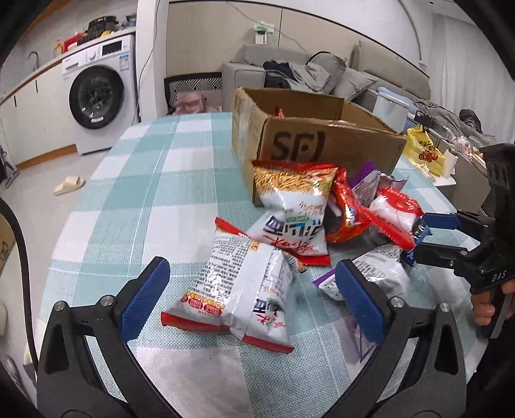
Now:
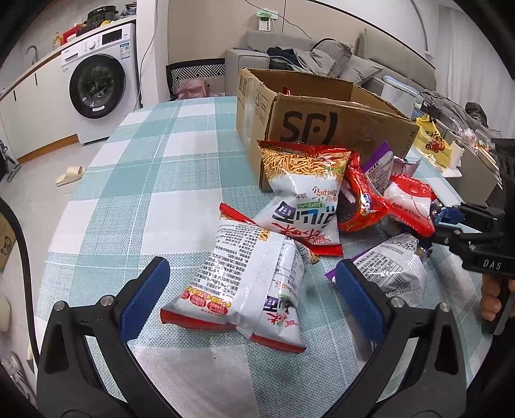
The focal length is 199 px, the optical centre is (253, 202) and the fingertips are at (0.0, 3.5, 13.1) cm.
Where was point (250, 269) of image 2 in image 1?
[242, 275]
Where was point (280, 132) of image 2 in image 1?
[271, 152]
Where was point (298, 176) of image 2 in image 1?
[287, 192]
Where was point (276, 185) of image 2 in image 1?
[266, 200]
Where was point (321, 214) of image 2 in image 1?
[308, 227]
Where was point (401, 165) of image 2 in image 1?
[388, 181]
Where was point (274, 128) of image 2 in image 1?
[265, 148]
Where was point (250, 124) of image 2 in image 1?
[244, 142]
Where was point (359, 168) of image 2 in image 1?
[346, 183]
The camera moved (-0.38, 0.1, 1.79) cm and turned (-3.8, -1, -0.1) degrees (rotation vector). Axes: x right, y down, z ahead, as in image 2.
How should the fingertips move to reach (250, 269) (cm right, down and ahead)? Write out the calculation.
Same point in image 1: (242, 275)
Lens distortion: small
Corrected for the turn = (242, 275) rotated by (3.8, 1, 0.1) degrees = (246, 260)
Disparity in y = 260 − 269 = -9 px, too small to triangulate
Depth ≈ 13.3 cm
Right of the camera = (x − centre x) × depth ÷ focal length = (250 − 253) × 13.3 ÷ 199 = -0.2 cm
Down from the camera = (y − centre y) × depth ÷ focal length = (269 − 202) × 13.3 ÷ 199 = 4.5 cm
From the fingertips = (right, down, depth) − fingertips = (-0.2, 4.5, 13.3) − (0.0, 3.5, 13.1) = (-0.2, 1.0, 0.2) cm
Between the fingers? maybe
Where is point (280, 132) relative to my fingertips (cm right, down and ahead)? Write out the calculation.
Same point in image 1: (271, 152)
Lens distortion: small
Corrected for the turn = (271, 152) rotated by (3.8, 1, 0.1) degrees = (275, 138)
Disparity in y = 138 − 132 = 6 px, too small to triangulate
Depth ≈ 20.1 cm
Right of the camera ≈ 2.9 cm
Down from the camera ≈ -7.4 cm
From the fingertips = (right, down, depth) − fingertips = (2.9, -7.4, 20.1) − (0.0, 3.5, 13.1) = (2.9, -10.9, 7.0) cm
Between the fingers? no
